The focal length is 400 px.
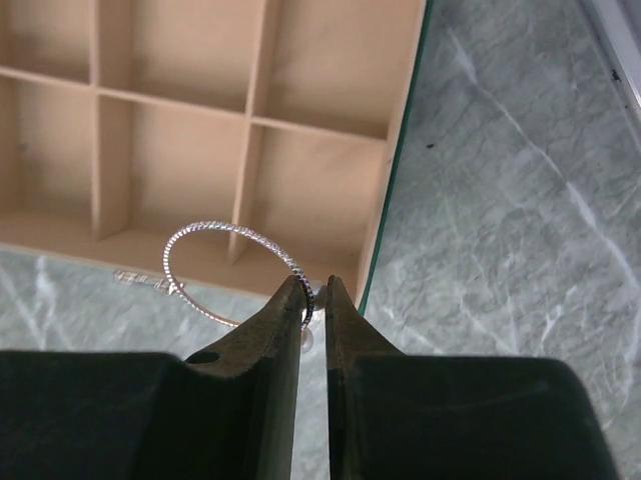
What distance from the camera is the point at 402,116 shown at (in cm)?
16.2

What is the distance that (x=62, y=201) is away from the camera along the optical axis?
251 millimetres

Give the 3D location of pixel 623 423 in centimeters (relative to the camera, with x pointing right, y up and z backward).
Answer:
(20.4, -12.8, -26.8)

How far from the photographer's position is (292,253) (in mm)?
247

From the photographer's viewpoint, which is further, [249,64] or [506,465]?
[249,64]

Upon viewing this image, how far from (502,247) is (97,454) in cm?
24.4

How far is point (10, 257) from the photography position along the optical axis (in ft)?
0.884

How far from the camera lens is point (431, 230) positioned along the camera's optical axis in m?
0.239

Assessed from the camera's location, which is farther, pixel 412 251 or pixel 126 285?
pixel 126 285

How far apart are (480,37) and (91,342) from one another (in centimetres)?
32.3

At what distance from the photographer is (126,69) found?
21.7cm

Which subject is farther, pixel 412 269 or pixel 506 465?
pixel 412 269

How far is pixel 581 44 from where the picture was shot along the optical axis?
0.203 meters

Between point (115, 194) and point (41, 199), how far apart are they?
6.4cm

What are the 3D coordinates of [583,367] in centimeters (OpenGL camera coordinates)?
(16.9, -8.6, -25.8)

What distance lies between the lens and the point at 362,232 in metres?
0.239

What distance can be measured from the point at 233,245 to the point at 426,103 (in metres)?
0.132
